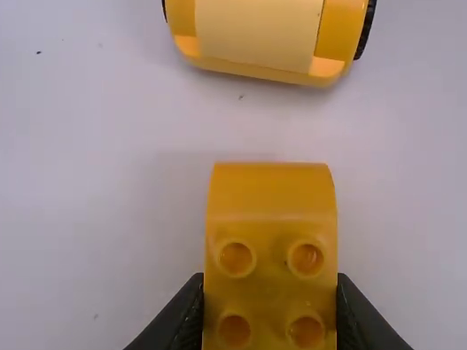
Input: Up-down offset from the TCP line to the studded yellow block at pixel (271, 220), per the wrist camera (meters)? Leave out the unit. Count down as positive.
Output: -0.023
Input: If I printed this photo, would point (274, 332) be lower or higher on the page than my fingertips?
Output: lower
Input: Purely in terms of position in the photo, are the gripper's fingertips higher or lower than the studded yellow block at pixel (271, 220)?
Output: lower
